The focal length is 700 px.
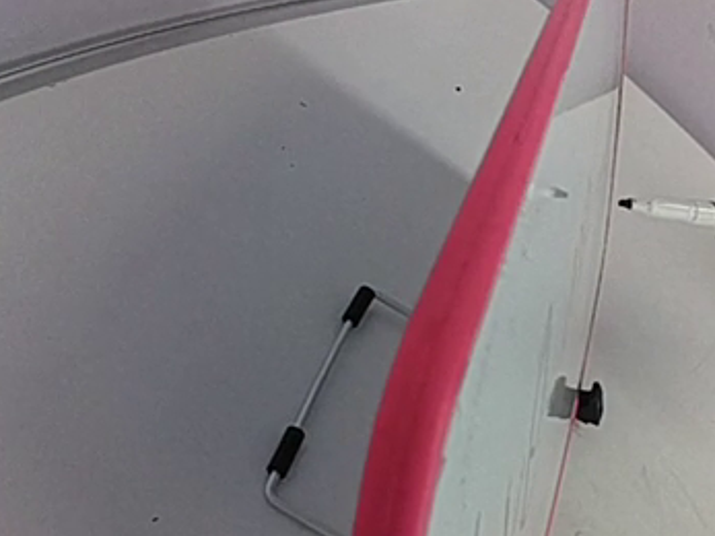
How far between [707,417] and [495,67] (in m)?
0.404

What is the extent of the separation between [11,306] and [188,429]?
0.120m

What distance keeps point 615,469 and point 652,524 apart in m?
0.045

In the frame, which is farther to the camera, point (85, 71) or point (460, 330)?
point (85, 71)

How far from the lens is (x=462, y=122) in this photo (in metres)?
0.604

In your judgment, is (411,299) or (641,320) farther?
(641,320)

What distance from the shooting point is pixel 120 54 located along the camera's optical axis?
0.516 meters

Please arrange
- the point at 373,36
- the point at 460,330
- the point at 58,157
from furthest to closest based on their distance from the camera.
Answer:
the point at 373,36 > the point at 58,157 > the point at 460,330

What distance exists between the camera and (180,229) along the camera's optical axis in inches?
16.66

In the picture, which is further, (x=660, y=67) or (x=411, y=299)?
(x=660, y=67)

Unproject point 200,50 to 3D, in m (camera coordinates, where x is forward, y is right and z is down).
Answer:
(0.544, -0.128, -0.176)

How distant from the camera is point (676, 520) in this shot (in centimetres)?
41.1

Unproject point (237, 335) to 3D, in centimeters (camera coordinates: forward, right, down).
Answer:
(39.0, -6.7, 3.7)

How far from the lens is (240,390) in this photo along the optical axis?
369mm

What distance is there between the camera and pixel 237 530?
1.049ft

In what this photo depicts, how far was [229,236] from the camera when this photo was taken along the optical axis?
1.420ft

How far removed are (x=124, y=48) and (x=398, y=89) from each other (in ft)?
0.769

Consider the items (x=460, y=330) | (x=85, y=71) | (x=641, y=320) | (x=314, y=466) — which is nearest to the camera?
(x=460, y=330)

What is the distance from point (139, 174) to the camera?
439 millimetres

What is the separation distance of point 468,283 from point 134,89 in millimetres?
476

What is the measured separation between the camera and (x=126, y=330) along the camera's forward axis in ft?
1.203

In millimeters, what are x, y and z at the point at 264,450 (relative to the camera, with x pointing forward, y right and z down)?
(351, -49, 93)

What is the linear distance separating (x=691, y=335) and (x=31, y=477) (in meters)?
0.497
